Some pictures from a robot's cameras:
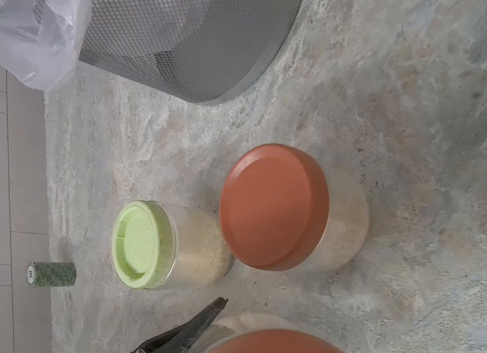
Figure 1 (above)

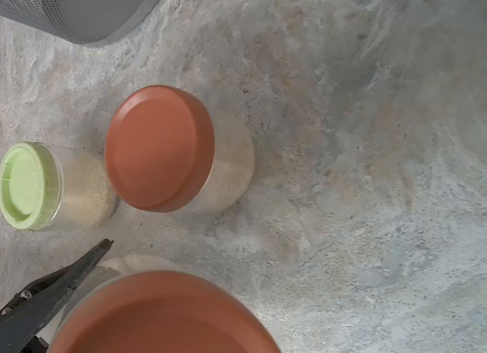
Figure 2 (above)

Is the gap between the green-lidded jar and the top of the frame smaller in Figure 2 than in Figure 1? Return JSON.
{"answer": "yes"}
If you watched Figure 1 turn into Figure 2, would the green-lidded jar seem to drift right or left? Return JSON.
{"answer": "left"}
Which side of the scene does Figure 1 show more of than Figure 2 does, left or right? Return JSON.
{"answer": "left"}
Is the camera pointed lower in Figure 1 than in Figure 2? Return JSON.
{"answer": "no"}
